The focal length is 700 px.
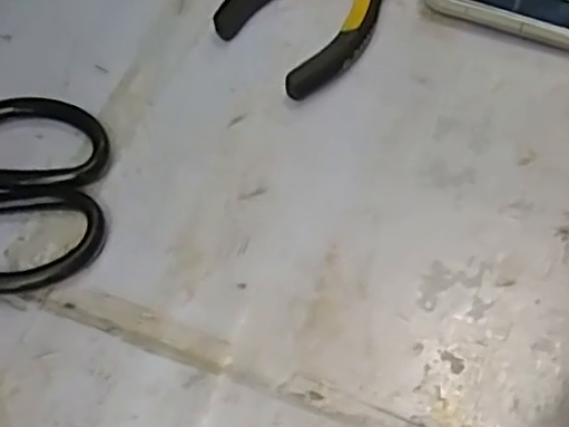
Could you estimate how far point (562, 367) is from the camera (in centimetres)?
29.5

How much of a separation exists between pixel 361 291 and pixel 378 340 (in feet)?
0.080

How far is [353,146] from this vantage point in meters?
0.353

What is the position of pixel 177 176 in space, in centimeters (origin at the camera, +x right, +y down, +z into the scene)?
(-5.1, -1.7, 35.5)

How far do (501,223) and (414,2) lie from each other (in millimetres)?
135

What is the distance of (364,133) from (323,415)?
0.143 m

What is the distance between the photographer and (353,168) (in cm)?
34.7

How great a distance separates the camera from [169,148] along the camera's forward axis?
0.362 metres

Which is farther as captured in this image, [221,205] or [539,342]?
[221,205]

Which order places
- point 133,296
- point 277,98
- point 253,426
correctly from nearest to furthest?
point 253,426
point 133,296
point 277,98

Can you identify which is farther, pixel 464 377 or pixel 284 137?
pixel 284 137

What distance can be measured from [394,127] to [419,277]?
82 millimetres

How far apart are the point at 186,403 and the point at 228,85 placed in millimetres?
165

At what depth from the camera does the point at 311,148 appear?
1.158 feet

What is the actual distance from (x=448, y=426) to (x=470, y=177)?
0.402ft

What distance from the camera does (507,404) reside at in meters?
0.290

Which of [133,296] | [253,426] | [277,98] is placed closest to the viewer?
[253,426]

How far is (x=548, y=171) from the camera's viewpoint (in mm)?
339

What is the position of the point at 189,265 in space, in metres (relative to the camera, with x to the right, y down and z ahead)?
(-0.043, 0.025, 0.332)

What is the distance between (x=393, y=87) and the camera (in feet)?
1.208

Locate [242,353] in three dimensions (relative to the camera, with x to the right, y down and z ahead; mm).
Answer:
(-18, 63, 310)

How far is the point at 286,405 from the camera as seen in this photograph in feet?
0.979
